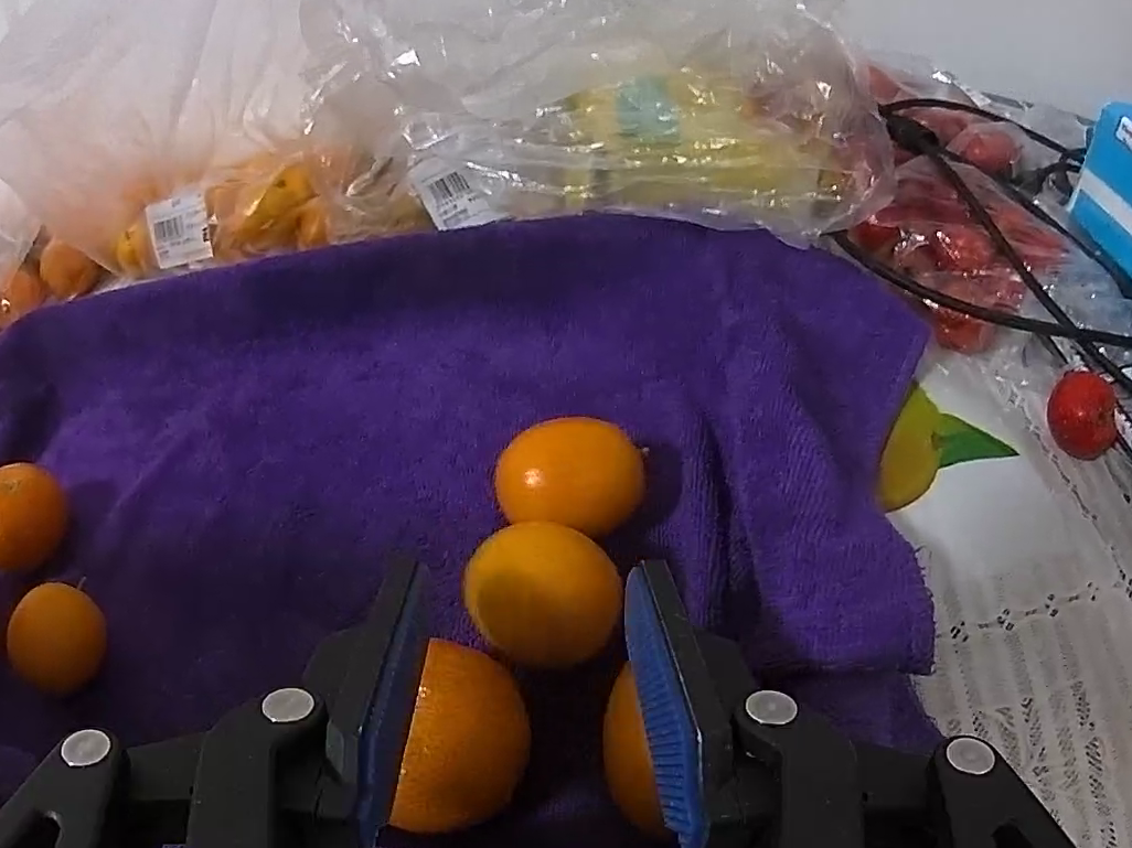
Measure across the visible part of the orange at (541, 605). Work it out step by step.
Real size: about 3.2 cm
Edges: (541, 522), (541, 668)
Size in pixels = 668 - 522 = 146 px
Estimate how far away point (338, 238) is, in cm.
27.7
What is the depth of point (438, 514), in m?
0.189
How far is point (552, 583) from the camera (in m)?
0.136
